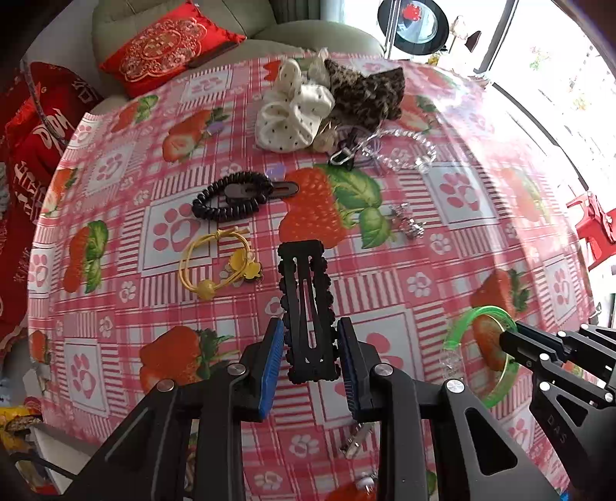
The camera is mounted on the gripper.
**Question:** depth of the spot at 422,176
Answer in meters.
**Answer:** 0.188 m.

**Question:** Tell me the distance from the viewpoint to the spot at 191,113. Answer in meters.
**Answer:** It's roughly 0.222 m from the lens.

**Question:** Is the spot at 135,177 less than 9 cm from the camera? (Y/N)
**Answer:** N

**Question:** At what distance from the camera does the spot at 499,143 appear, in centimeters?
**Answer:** 21.7 cm, roughly.

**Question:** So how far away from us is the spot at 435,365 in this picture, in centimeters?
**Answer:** Close to 13.7 cm.

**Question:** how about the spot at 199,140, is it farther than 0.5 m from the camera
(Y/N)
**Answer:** N

